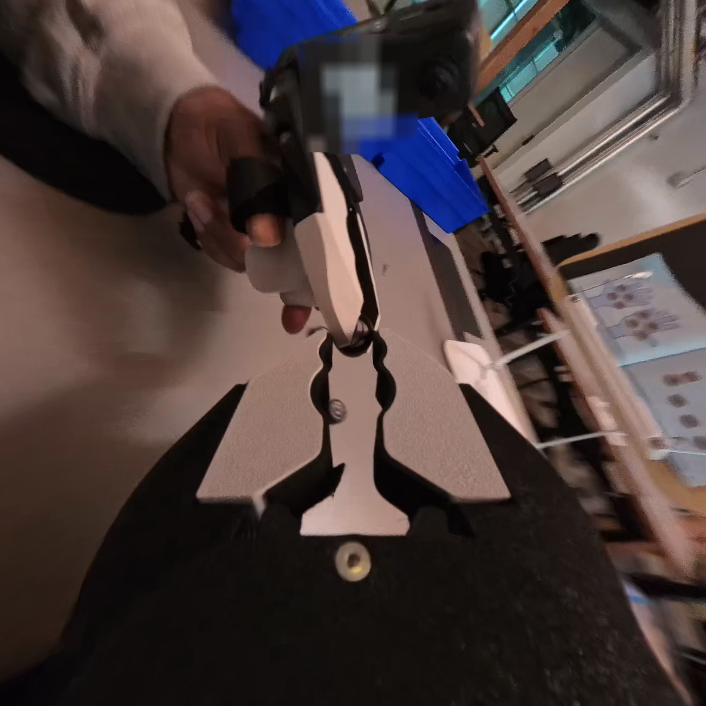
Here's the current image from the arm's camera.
Seen from the camera, the spot at pixel column 303, row 559 lies at a depth of 2.0 inches.
Comparing how far the spot at pixel column 503, row 290 and the spot at pixel column 631, row 405 are from the camera, the farther is the spot at pixel column 503, row 290.
As the crow flies, the spot at pixel column 57, row 348 to the spot at pixel column 553, row 135 is 227.1 inches.
